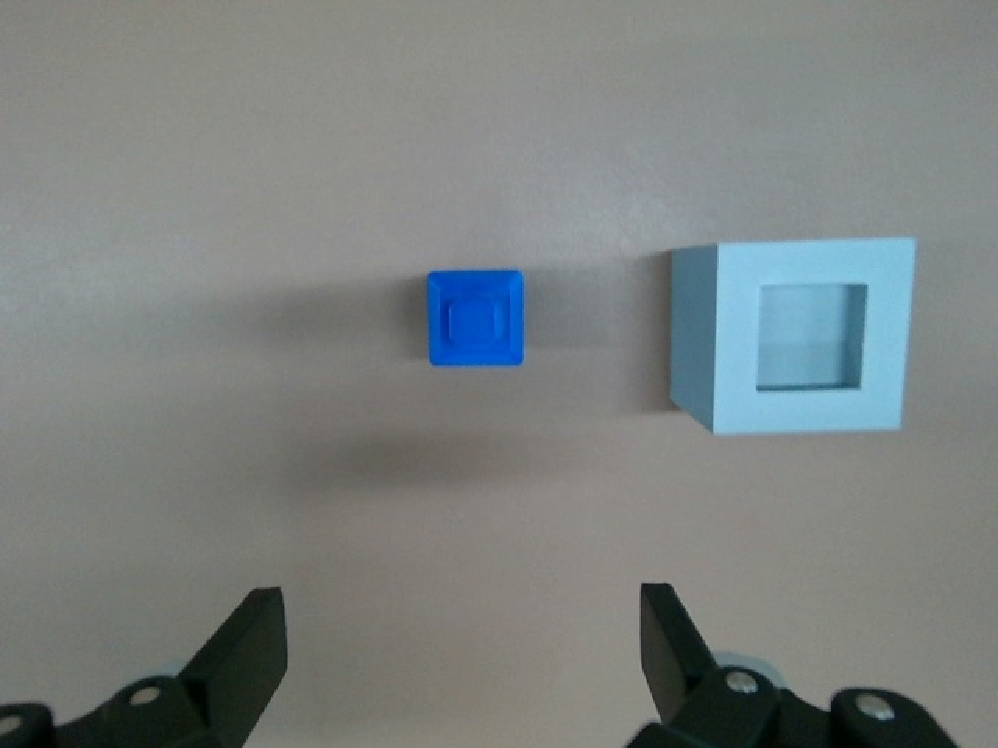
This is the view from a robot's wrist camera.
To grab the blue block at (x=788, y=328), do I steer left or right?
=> Right
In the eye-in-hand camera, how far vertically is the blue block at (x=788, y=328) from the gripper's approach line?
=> Up: 0.058 m
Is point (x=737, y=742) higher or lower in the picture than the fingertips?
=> Lower
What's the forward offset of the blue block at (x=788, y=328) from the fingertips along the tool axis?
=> Around 0.142 m
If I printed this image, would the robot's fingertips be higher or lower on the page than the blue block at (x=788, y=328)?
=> Lower
